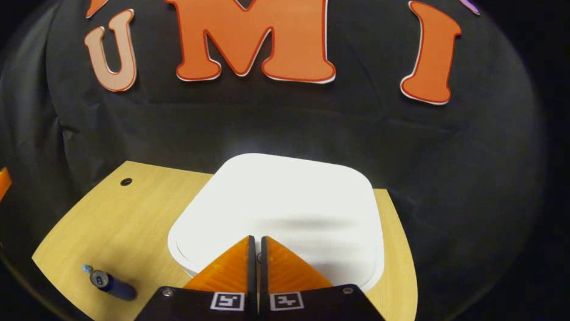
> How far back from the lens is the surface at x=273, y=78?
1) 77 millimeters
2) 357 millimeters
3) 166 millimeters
2
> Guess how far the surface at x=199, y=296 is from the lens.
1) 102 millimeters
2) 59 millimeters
2
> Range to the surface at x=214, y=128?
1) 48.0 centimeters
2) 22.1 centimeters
1
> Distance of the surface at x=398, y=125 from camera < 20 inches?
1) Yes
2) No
1
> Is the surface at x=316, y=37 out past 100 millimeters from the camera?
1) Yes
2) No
1
